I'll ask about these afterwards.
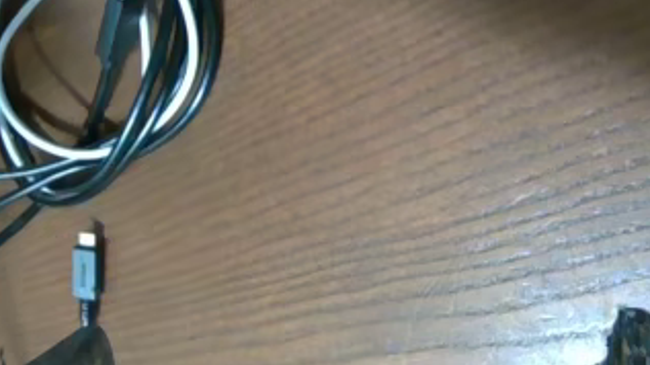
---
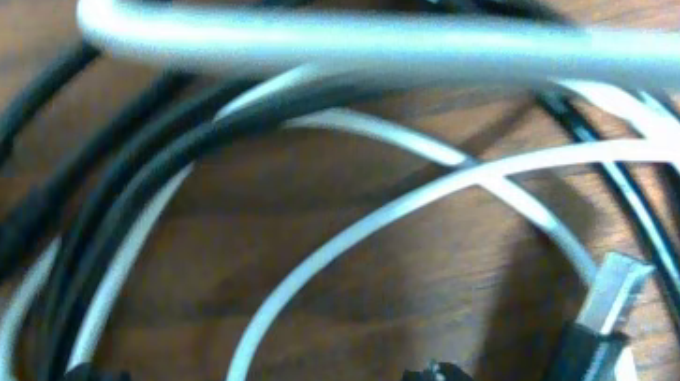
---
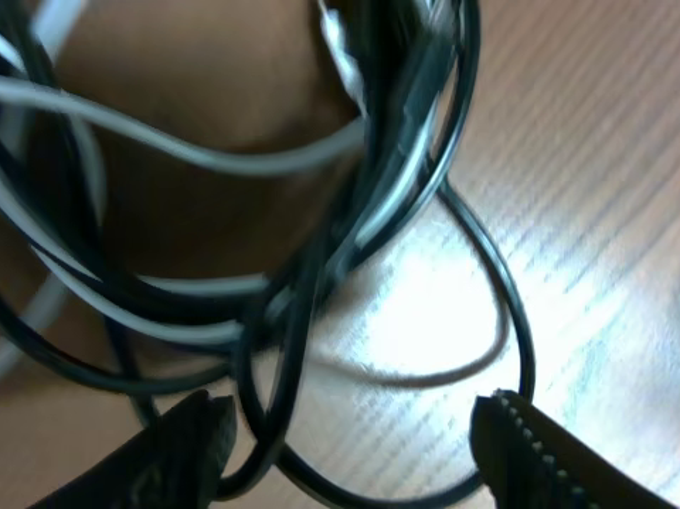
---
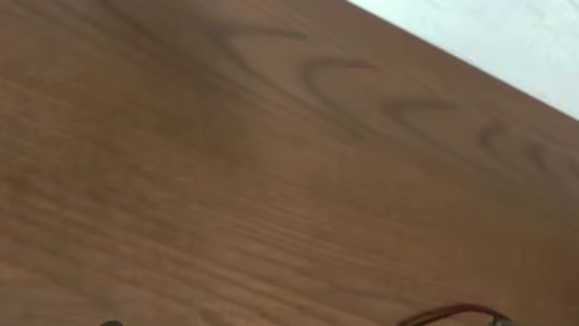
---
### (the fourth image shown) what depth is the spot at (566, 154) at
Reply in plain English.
Relative to the camera, the spot at (566, 154) sits at a depth of 70.3 cm.

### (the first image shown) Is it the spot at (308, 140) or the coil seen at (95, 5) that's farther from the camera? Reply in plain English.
In terms of distance to the camera, between the spot at (308, 140) and the coil seen at (95, 5) the larger belongs to the coil seen at (95, 5).

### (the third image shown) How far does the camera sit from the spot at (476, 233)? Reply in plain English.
The distance from the camera to the spot at (476, 233) is 13.1 cm.

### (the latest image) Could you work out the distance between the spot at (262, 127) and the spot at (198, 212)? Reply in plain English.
The spot at (198, 212) lies at a distance from the spot at (262, 127) of about 9.9 cm.

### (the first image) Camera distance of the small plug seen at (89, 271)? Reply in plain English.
From where the picture was taken, the small plug seen at (89, 271) is about 26.9 cm away.

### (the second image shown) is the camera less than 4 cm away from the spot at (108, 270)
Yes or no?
No

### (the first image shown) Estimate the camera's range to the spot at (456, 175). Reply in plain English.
The scene depth at the spot at (456, 175) is 18.5 cm.

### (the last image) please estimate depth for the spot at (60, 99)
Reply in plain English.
By my estimate, the spot at (60, 99) is 41.2 cm from the camera.

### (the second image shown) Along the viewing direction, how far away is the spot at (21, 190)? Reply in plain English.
The estimated depth of the spot at (21, 190) from the camera is 9.7 cm.

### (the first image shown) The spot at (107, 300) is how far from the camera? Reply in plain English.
The camera is separated from the spot at (107, 300) by 27.2 cm.

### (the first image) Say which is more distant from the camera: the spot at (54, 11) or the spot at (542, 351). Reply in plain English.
Seen from the camera, of the spot at (54, 11) and the spot at (542, 351) the further one is the spot at (54, 11).

